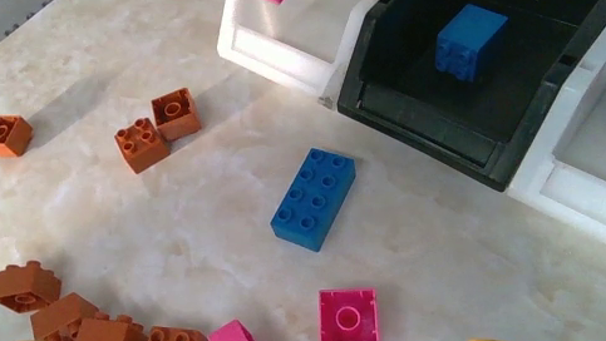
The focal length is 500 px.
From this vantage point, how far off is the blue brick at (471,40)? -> Somewhere near 336mm.
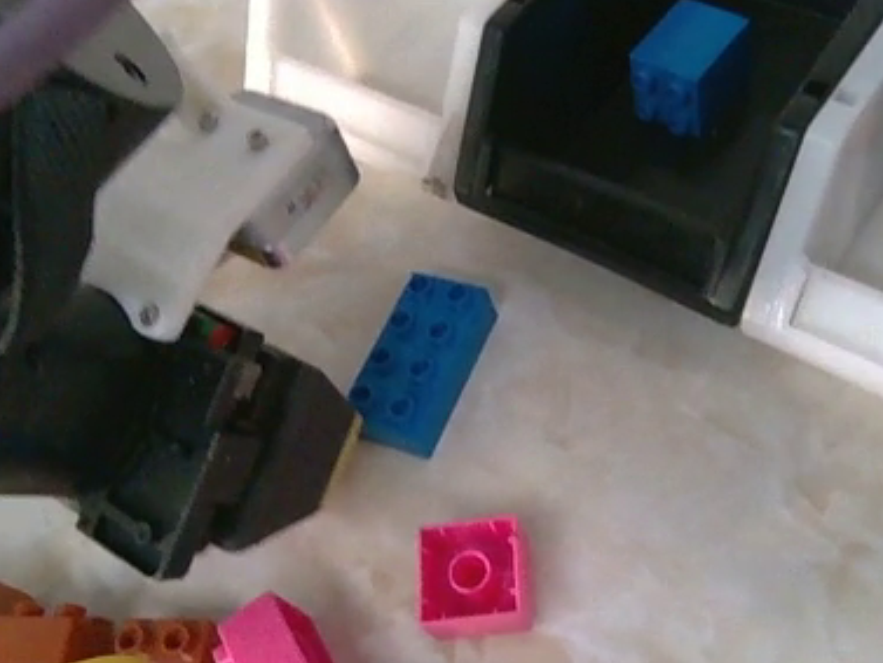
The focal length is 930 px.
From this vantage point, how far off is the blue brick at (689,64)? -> Somewhere near 353mm.
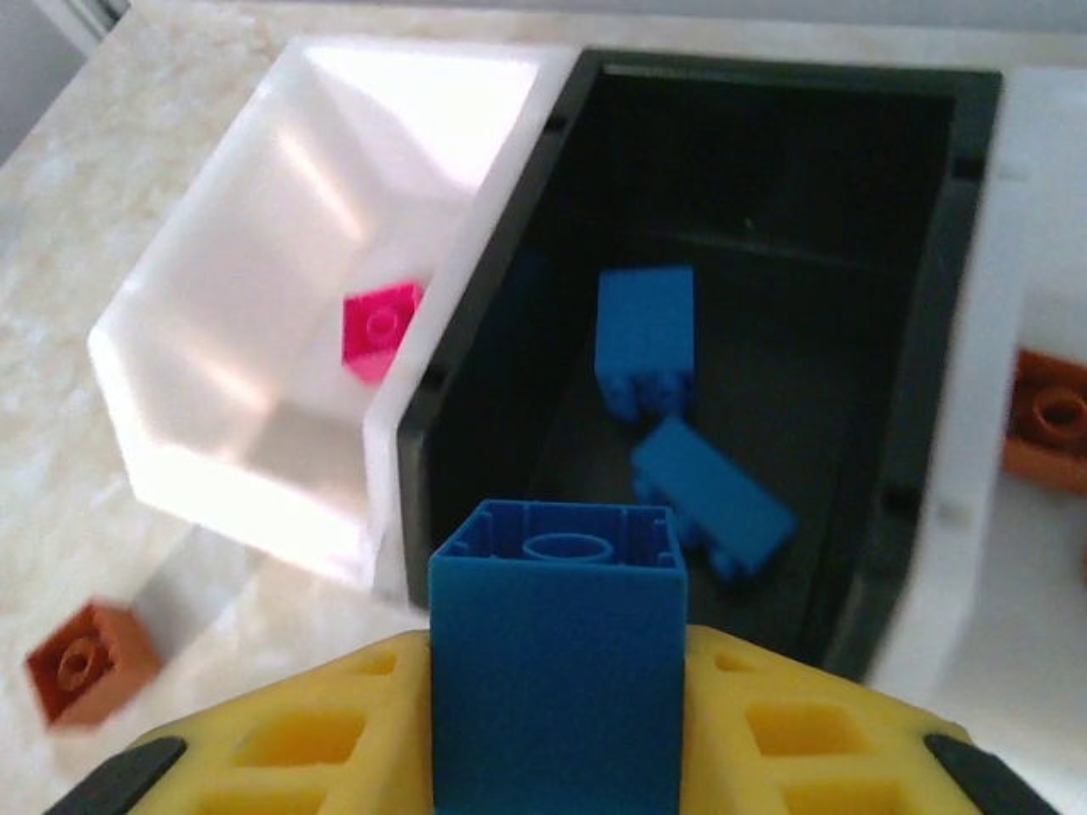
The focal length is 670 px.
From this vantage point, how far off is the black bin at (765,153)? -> Somewhere near 212mm.
